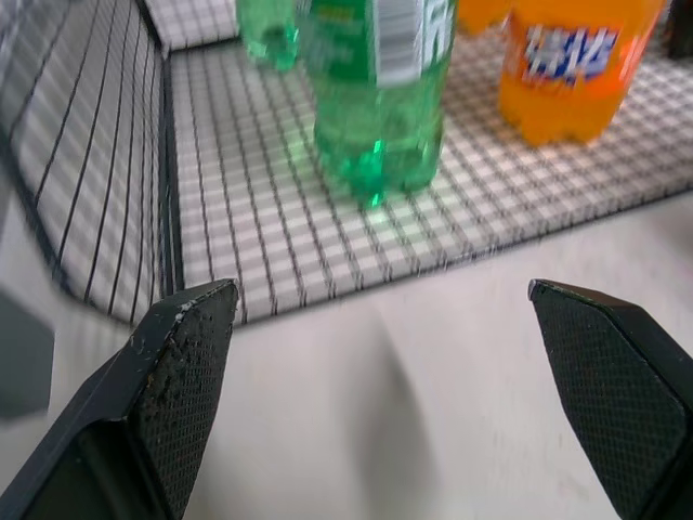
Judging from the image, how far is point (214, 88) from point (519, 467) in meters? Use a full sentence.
From point (214, 88) to point (519, 467) it is 0.283 meters.

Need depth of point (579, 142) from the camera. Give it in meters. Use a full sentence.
The z-distance from the camera to point (579, 142) is 0.232 meters.

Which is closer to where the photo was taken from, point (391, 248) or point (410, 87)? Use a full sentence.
In the comparison between point (391, 248) and point (410, 87), the closer to the camera is point (410, 87).

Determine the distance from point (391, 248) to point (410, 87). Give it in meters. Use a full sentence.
The Euclidean distance from point (391, 248) to point (410, 87) measures 0.070 meters.

